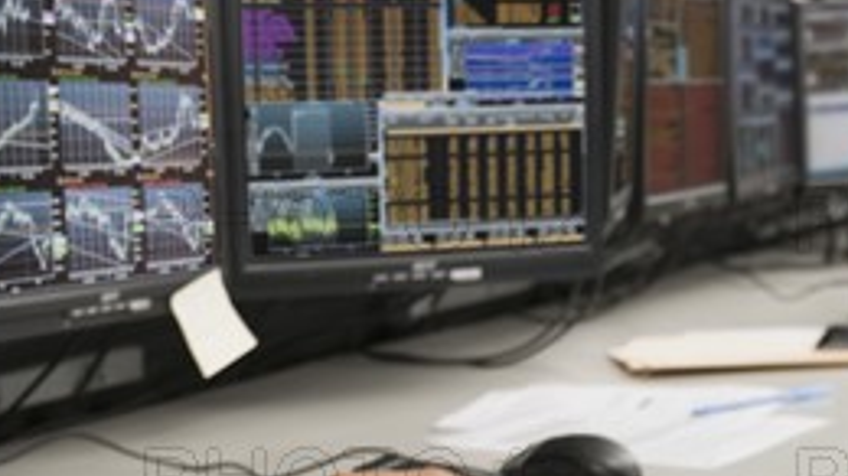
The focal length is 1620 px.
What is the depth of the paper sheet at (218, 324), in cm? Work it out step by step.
Endpoints: (186, 282), (230, 367)
Actual span ≈ 9.9 cm
Span in the image = √((230 - 186)² + (367 - 282)²) = 96 px
Depth = focal length · actual span / span in the image = 1620 · 9.9 / 96 = 167.1 cm
